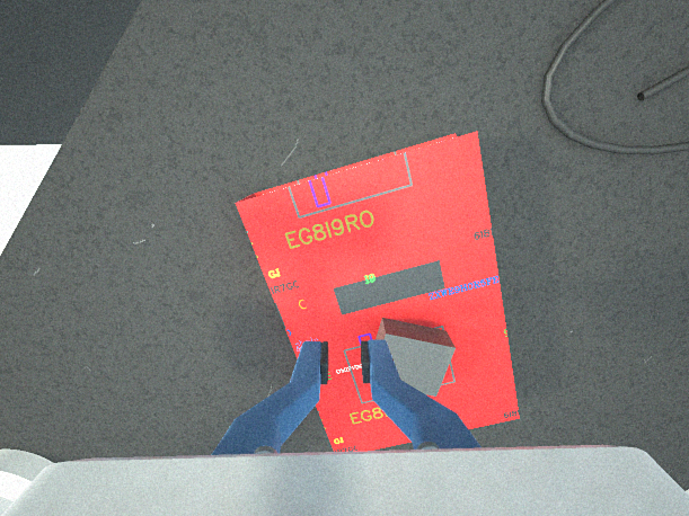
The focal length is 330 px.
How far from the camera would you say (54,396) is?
24.0cm

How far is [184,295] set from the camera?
214mm

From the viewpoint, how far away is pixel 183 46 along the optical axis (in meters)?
0.169

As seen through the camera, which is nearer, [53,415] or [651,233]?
[651,233]

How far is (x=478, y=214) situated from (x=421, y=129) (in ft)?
0.190

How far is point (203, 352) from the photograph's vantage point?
228 mm

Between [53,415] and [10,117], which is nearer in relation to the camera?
[53,415]

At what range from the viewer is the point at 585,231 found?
200mm

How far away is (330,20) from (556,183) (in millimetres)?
152

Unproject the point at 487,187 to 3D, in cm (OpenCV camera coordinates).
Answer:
(8.3, -4.1, 19.2)

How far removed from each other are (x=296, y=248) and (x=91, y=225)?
0.131 meters

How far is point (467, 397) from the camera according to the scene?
0.201 m

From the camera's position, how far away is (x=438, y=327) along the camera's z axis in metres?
0.185

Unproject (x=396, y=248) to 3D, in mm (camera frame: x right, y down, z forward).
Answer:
(27, -5, 170)

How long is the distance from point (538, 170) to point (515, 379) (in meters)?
0.145

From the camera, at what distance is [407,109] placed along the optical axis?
17.8 centimetres
